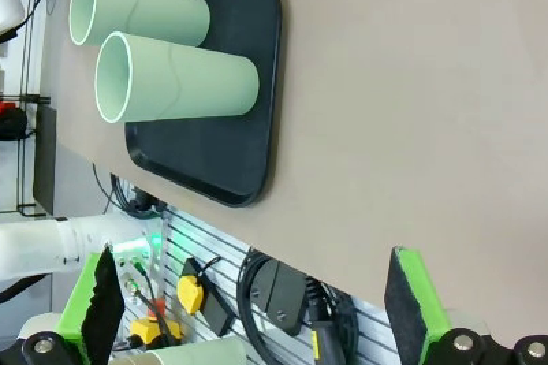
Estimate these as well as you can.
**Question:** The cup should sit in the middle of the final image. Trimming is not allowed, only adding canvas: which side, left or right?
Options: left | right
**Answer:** left

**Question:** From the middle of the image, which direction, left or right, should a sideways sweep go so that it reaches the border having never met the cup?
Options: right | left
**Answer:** right

